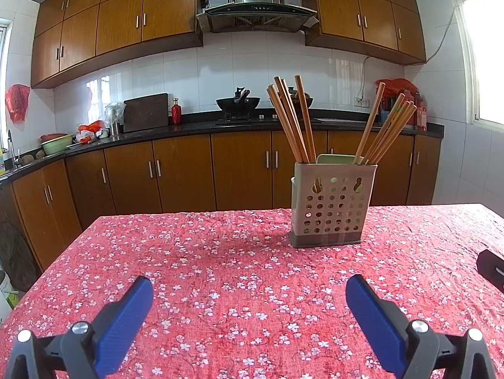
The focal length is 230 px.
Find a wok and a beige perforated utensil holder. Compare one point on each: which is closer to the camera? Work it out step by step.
Wok: at (238, 104), depth ≈ 144.1 cm
Beige perforated utensil holder: at (330, 209), depth ≈ 35.4 cm
Depths: 35.4 < 144.1
Closer to the camera: beige perforated utensil holder
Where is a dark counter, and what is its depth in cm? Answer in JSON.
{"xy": [175, 129], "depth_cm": 146.9}
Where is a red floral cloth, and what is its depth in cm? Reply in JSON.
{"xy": [236, 289], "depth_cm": 29.7}
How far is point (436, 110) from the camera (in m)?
1.44
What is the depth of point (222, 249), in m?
0.39
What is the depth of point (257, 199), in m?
1.56
